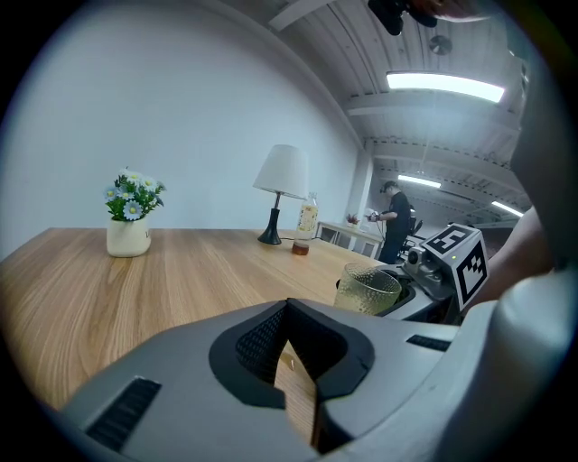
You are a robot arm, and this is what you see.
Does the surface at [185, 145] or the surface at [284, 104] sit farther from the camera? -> the surface at [284, 104]
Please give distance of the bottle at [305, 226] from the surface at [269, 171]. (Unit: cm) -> 21.4cm
